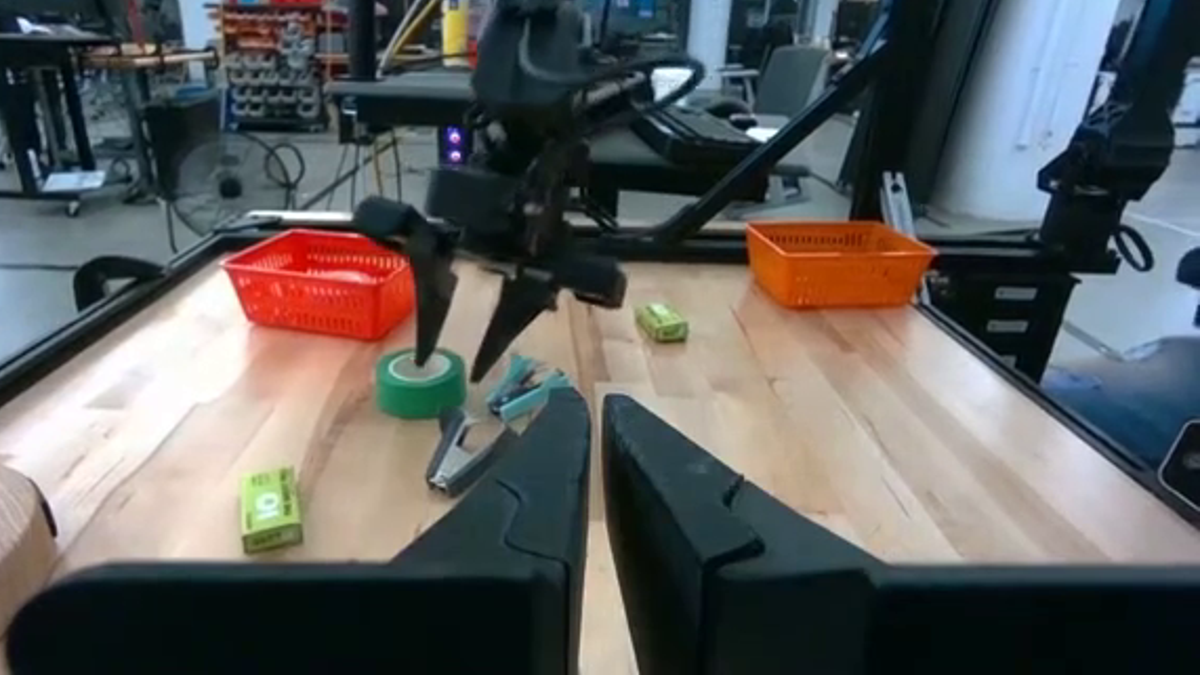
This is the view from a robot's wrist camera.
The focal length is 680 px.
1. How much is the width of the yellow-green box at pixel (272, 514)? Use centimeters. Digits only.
2.9
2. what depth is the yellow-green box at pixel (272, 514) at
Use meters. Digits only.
0.335
